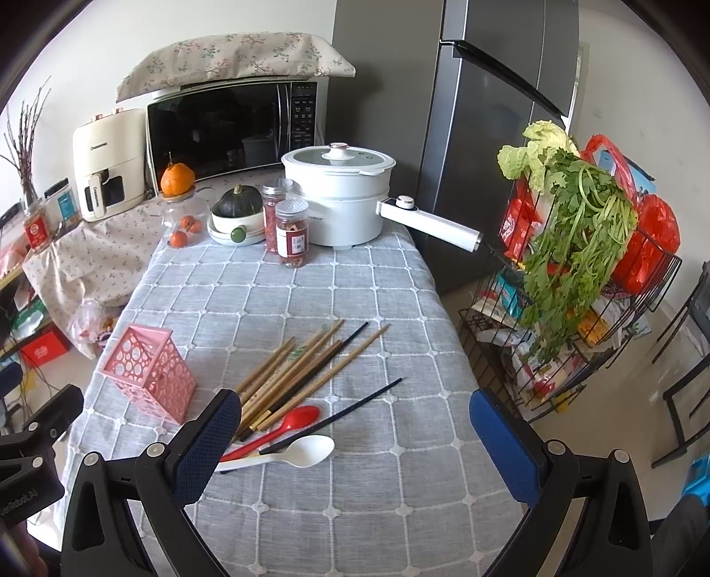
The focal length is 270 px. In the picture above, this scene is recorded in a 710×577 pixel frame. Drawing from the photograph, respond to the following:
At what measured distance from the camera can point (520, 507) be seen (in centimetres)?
21.1

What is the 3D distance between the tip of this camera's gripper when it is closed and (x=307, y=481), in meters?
0.184

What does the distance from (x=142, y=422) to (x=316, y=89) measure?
804 millimetres

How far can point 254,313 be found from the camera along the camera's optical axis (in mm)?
411

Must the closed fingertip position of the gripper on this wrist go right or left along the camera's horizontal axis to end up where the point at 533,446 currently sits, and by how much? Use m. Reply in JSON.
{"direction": "right", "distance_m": 0.053}

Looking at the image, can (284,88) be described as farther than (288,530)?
Yes

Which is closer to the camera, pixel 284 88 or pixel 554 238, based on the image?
pixel 554 238

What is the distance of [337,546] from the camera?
18.7cm

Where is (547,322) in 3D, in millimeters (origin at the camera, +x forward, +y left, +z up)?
(287, -241, -12)

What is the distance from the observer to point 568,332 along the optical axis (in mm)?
274

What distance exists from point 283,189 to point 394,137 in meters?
0.400

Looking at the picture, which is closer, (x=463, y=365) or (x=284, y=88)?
(x=463, y=365)

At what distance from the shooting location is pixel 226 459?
244 millimetres

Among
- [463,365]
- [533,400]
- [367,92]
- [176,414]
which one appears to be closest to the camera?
[176,414]

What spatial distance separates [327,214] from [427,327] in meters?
0.276

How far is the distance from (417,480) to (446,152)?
63.2 cm

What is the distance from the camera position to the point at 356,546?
189 mm

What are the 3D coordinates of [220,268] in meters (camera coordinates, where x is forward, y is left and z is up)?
(0.483, 0.267, 0.085)

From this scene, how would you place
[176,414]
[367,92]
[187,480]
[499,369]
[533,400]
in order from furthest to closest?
1. [367,92]
2. [499,369]
3. [533,400]
4. [176,414]
5. [187,480]

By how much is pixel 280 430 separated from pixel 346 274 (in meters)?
0.304

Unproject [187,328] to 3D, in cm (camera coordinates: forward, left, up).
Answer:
(37.1, 26.8, -2.5)

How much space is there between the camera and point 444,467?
10.00 inches

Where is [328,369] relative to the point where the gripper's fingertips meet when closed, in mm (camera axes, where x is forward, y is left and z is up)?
(223, 39, -38)

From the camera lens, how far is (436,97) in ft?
1.540

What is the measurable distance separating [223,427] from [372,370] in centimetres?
27.9

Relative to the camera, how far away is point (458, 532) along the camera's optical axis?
19.7 centimetres

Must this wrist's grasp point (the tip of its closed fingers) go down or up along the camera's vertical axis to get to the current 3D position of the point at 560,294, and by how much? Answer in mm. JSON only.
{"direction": "up", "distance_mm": 59}
